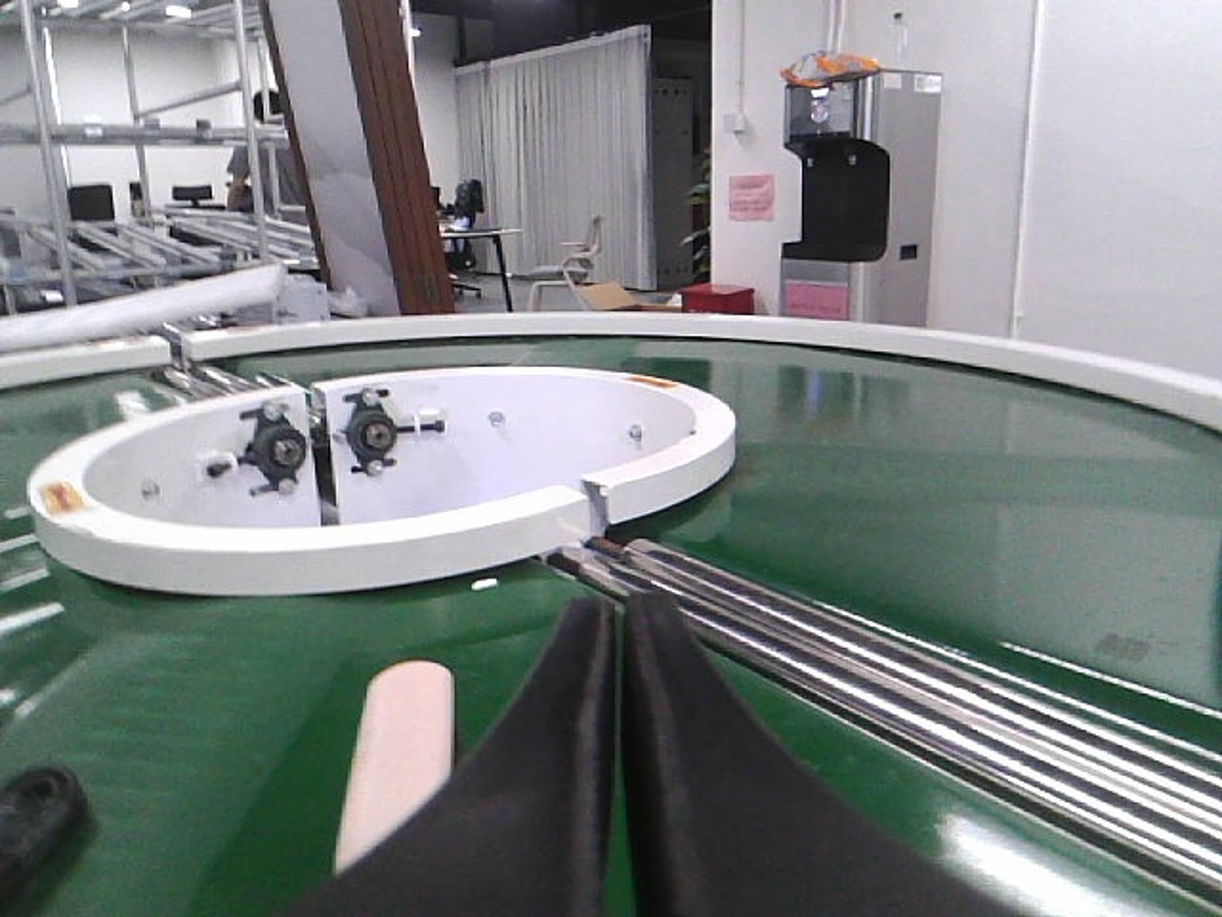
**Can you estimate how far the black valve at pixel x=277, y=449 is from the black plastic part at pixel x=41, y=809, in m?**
0.678 m

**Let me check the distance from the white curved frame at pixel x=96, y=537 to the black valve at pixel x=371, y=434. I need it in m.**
0.487 m

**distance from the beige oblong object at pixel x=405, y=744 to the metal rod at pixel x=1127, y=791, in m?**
0.315 m

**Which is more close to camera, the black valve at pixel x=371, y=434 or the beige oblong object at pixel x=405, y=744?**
The beige oblong object

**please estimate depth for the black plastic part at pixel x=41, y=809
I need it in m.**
0.400 m

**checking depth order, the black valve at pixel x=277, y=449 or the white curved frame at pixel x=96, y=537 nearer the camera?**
The white curved frame

